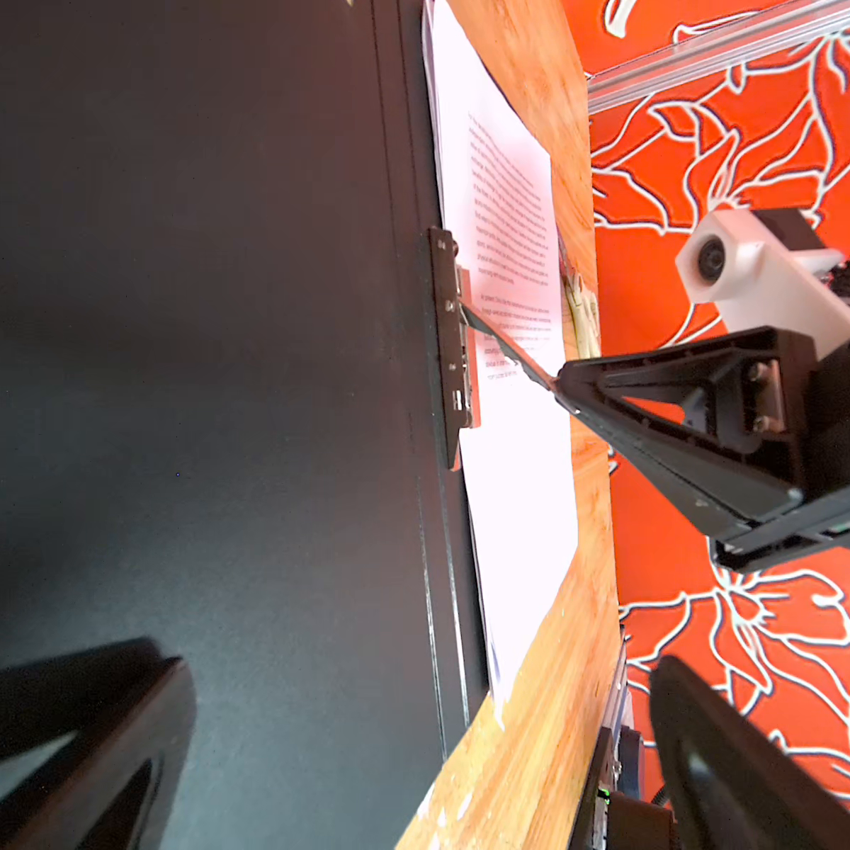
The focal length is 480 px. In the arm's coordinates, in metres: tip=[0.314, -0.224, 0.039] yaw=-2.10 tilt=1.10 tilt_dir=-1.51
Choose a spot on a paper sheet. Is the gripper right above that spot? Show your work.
Paper sheet: at (490, 154)
Where the gripper would land: (261, 642)
Error right in the picture ≈ 0.166 m
Error up in the picture ≈ 0.197 m
Picture right, in the arm's axes = (cos(yaw), sin(yaw)) = (cos(-2.10), sin(-2.10)) = (-0.505, -0.863)
Picture up, in the arm's axes = (-sin(yaw), cos(yaw)) = (0.863, -0.505)
Move = error right × picture right + error up × picture up = 0.166 × (-0.505, -0.863) + 0.197 × (0.863, -0.505) = (0.086, -0.243) m
New position = tip + move = (0.314, -0.224) + (0.086, -0.243) = (0.400, -0.467) m
Length of the move = √(0.086² + (-0.243)²) = 0.258 m
Lined up (within 0.02 m)? 0.258 ≥ 0.02, so no
